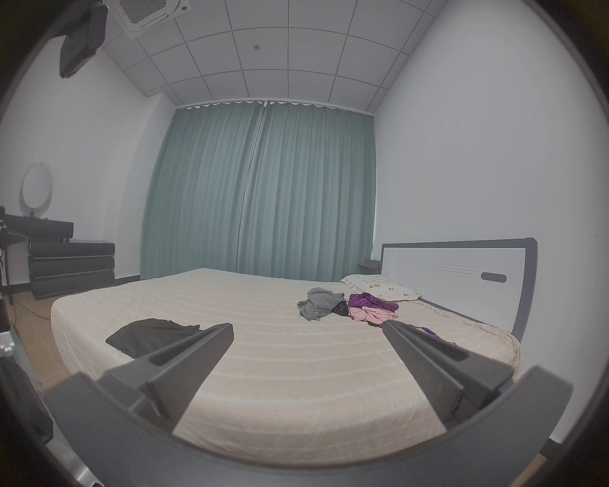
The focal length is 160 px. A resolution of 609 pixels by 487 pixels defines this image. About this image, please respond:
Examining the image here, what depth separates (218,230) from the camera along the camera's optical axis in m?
1.921

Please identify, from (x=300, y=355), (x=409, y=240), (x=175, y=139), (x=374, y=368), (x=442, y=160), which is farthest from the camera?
(x=175, y=139)

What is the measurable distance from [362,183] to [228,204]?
1.753 meters

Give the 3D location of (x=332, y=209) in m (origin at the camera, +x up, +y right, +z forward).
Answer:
(0.428, 0.358, 2.021)

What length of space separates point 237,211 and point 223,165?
68.2 cm

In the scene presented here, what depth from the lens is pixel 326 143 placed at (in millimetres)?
2034

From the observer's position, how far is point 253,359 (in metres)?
0.404

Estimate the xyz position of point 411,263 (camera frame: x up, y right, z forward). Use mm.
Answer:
(-169, 894, 1220)

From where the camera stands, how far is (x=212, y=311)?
0.658 m

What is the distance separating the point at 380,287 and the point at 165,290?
1404mm

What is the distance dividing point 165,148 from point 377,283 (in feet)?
11.065

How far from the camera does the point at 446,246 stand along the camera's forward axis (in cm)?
86.5

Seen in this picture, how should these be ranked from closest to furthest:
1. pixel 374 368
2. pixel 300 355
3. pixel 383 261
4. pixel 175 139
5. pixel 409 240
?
pixel 374 368 < pixel 300 355 < pixel 409 240 < pixel 383 261 < pixel 175 139

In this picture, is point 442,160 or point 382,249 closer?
point 442,160

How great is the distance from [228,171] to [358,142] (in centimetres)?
183.6

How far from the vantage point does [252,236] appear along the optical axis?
6.400 feet

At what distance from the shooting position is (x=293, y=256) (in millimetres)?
1981

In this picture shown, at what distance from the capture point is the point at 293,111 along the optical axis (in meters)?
2.022

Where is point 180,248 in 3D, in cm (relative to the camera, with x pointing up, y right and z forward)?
(-5.9, -165.1, 187.9)

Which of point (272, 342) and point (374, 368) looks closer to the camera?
point (374, 368)

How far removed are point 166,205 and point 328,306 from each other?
8.131ft

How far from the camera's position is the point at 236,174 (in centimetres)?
194.4
